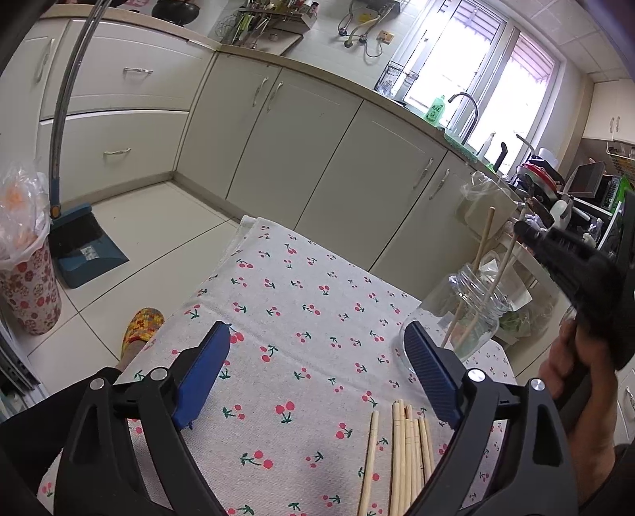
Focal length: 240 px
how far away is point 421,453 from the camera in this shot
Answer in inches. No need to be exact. It's about 6in away.
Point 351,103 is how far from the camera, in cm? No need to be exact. I'd estimate 79cm.
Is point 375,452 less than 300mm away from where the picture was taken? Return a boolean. true
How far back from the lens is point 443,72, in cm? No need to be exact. The camera is 109cm from point 443,72.
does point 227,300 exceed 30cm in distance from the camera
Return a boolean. false
